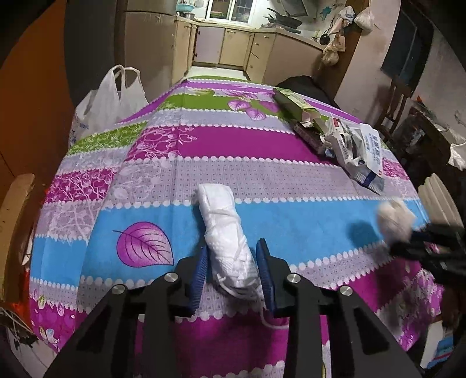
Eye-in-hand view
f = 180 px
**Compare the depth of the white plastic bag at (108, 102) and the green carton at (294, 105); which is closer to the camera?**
the green carton

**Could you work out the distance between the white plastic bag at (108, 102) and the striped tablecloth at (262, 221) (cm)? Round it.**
55 cm

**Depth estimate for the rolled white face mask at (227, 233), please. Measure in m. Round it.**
0.12 m

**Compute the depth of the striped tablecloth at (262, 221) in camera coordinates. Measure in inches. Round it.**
6 in

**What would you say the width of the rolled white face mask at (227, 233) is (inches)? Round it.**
1 in

